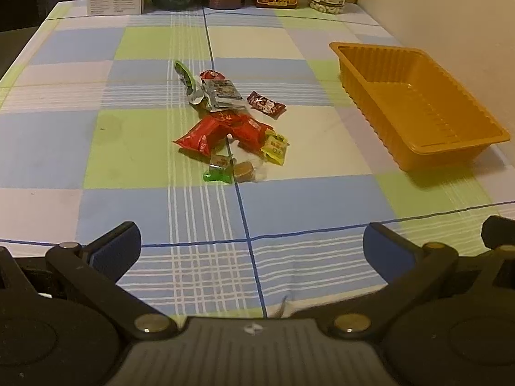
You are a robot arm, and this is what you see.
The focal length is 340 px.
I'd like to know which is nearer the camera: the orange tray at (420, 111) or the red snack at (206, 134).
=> the red snack
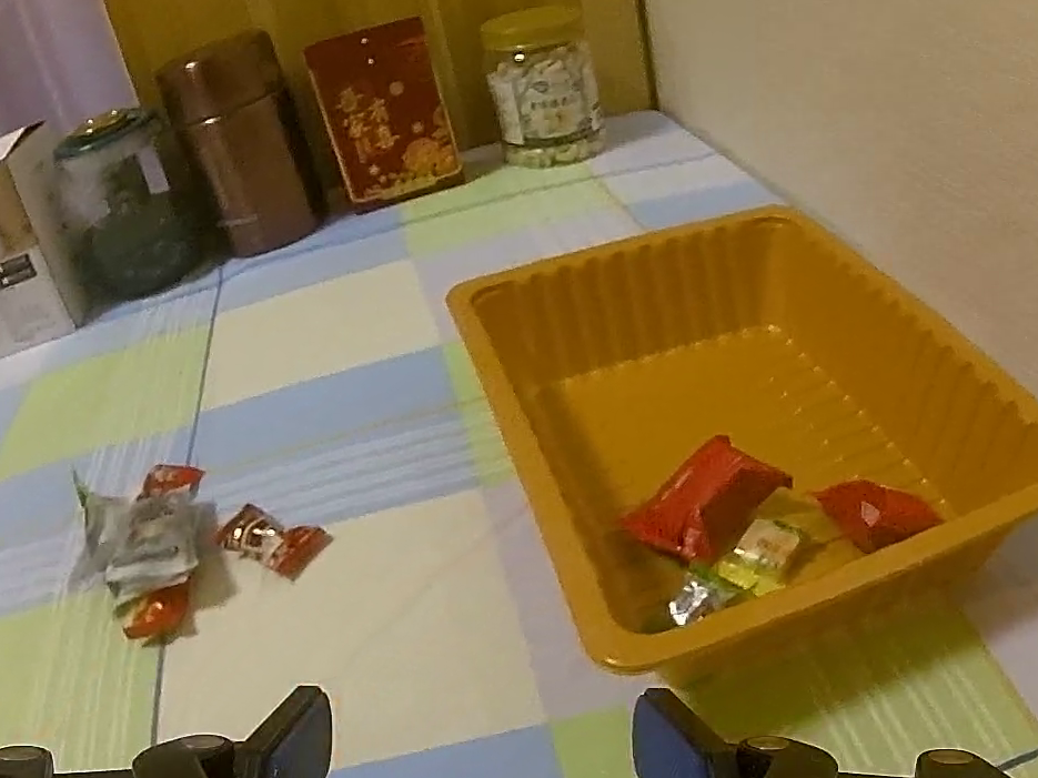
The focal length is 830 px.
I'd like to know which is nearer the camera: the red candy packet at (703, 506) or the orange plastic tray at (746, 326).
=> the red candy packet
